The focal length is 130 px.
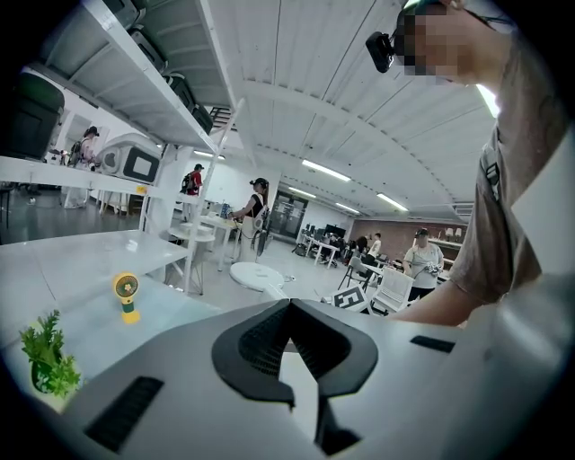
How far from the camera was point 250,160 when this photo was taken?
4.331m

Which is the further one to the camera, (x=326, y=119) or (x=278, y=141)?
(x=278, y=141)

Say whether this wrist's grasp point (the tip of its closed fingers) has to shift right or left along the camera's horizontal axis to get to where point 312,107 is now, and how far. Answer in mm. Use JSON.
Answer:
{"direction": "right", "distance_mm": 355}

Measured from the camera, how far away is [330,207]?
4572 millimetres

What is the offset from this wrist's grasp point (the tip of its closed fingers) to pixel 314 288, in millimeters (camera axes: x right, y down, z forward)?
(527, 1087, 2347)

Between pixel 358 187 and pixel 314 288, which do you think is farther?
pixel 358 187

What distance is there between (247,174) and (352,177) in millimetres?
3373

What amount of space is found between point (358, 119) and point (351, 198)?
3.070m

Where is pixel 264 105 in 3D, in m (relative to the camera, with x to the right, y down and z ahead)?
(-0.399, -2.214, 1.895)

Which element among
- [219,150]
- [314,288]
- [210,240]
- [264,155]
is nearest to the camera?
[219,150]

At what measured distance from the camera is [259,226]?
2.212 meters

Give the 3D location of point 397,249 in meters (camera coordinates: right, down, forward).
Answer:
(3.857, 0.687, 3.947)

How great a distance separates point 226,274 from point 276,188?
10.653 feet

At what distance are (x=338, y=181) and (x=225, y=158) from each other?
3960mm

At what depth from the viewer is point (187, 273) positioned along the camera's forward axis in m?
1.001

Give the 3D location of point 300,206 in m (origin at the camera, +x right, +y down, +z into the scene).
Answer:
(0.459, -0.804, 4.563)

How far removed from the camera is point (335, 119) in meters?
1.599

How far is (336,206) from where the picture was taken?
4.571m

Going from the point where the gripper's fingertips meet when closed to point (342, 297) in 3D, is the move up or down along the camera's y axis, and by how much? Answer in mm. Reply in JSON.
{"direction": "down", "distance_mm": 70}

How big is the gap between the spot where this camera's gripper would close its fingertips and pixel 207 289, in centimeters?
183.7

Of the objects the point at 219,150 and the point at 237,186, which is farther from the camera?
the point at 237,186

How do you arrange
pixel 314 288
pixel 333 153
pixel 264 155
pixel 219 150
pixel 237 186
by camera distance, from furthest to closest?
pixel 237 186 → pixel 264 155 → pixel 333 153 → pixel 314 288 → pixel 219 150

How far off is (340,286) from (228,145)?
4.738 metres

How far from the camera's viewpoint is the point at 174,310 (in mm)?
366

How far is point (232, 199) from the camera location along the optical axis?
4.392m

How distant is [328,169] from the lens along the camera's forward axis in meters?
2.815

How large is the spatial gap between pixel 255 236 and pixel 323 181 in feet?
10.147
